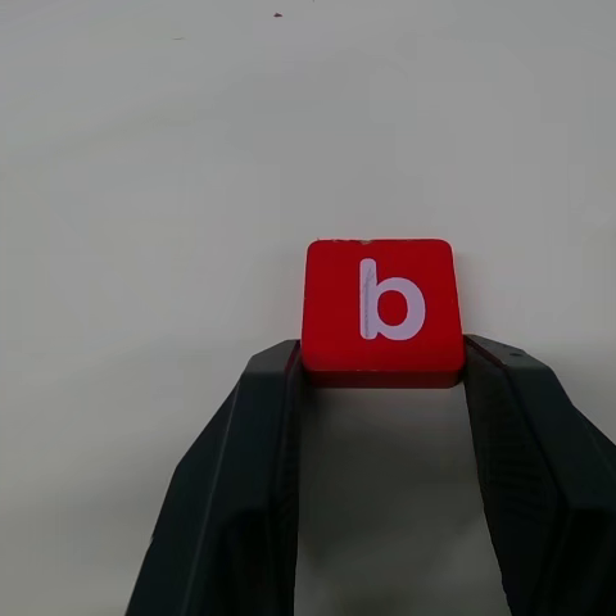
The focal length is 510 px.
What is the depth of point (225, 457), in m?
0.06
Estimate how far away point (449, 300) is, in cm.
9.6
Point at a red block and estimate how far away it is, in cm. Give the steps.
Pixel: (381, 313)
Edges: (303, 313), (458, 313)
Size in pixels = 458 - 303 = 155 px
True size ≈ 2.9 cm
Depth = focal length * true size / size in pixels = 510 * 2.9 / 155 = 9.5 cm
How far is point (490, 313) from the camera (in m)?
0.12
